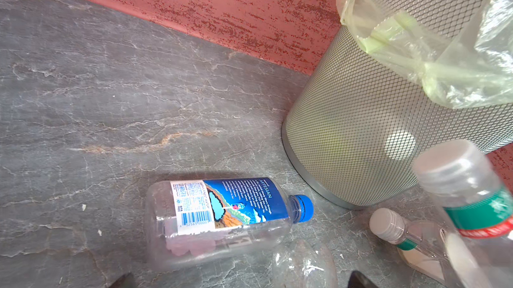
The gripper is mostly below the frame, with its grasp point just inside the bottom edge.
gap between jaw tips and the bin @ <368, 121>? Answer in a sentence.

The bin @ <368, 121> lies roughly 237 millimeters from the fingertips.

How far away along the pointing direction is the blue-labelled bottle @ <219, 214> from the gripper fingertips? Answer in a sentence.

Ignoring sideways offset, the blue-labelled bottle @ <219, 214> is ahead of the fingertips along the tool axis by 81 millimeters.

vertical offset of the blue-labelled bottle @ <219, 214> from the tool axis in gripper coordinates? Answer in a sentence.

For the arm to point straight at the blue-labelled bottle @ <219, 214>, its up/down shift in the gripper frame is 29 millimeters down.

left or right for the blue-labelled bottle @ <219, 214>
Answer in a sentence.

Relative to my fingers, the blue-labelled bottle @ <219, 214> is on my left.

